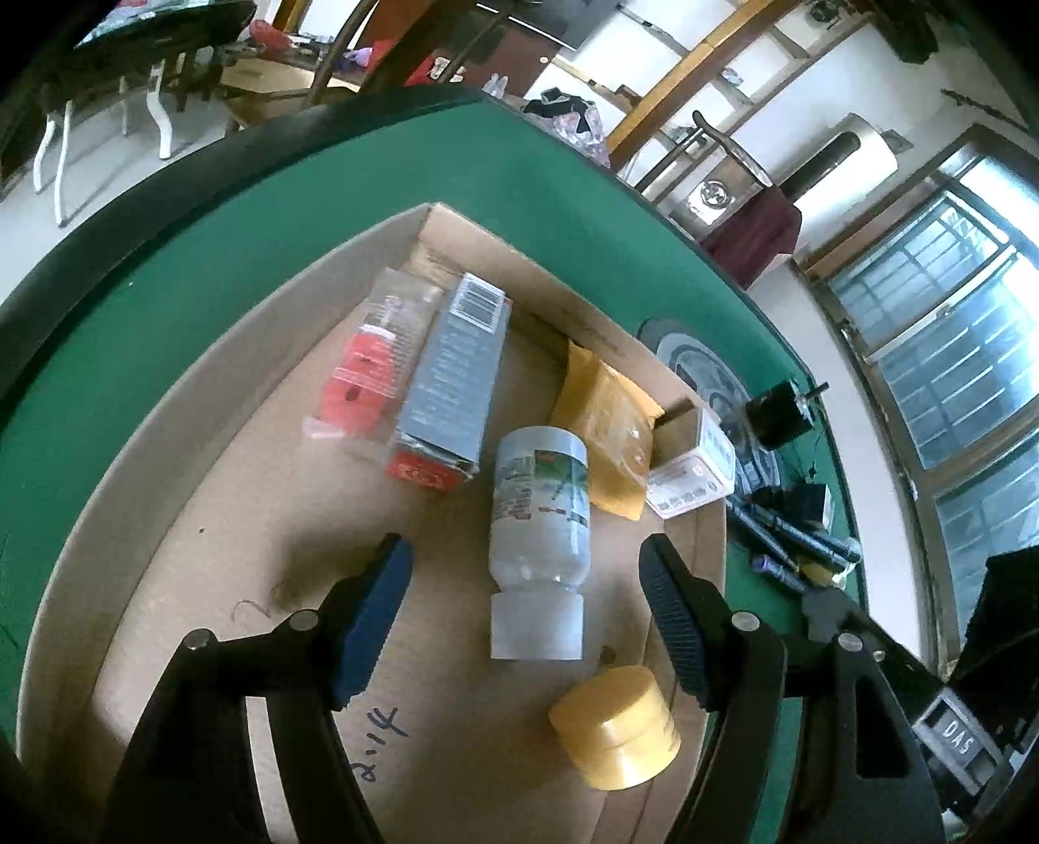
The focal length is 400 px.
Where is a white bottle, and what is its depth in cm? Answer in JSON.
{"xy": [542, 512], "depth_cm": 11.0}
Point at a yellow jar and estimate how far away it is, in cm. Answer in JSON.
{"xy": [614, 726], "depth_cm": 9.1}
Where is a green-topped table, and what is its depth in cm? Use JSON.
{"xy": [273, 215], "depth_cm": 14.0}
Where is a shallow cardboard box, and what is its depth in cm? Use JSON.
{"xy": [194, 415], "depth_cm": 7.3}
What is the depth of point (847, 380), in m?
1.12
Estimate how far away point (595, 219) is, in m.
0.34
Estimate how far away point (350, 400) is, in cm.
11.0
